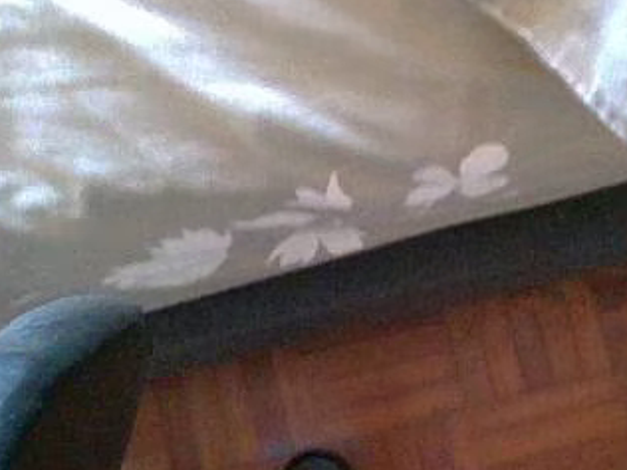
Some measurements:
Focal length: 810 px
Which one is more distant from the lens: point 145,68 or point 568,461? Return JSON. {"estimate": "point 568,461"}
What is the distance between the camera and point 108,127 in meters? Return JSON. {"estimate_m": 0.277}
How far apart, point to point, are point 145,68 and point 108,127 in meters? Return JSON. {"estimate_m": 0.025}
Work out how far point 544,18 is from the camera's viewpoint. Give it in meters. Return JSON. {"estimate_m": 0.227}
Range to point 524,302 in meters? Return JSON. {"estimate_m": 0.675}
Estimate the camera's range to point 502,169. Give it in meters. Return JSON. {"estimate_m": 0.309}
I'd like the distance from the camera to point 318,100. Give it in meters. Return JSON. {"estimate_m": 0.279}
